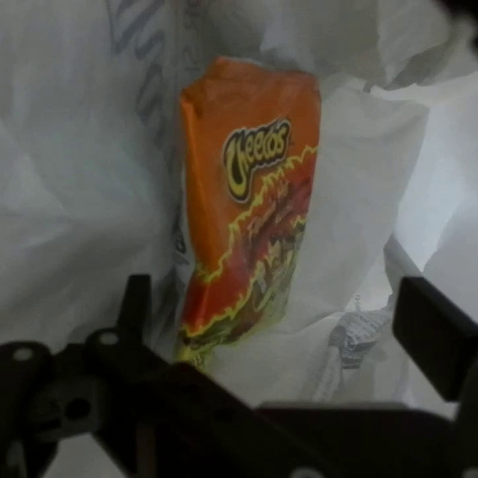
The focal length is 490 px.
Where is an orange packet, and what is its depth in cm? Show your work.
Position in the image: (249, 193)
Opposite edges: (249, 333), (250, 62)
Span in pixels = sqrt((250 - 249)^2 + (333 - 62)^2) = 271 px
Actual span: about 10.2 cm
Distance from the camera = focal length * actual span / span in pixels = 490 * 10.2 / 271 = 18.4 cm
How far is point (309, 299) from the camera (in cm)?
27.4
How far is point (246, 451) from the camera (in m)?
0.073
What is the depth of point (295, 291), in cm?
26.8
